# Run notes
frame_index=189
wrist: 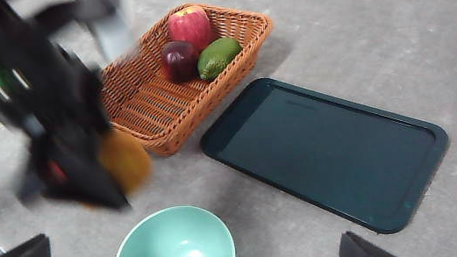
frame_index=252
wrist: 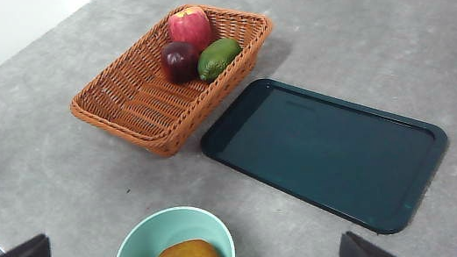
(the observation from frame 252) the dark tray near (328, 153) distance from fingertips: 39.7 centimetres
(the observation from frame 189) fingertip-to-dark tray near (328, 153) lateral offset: right 16.3 centimetres
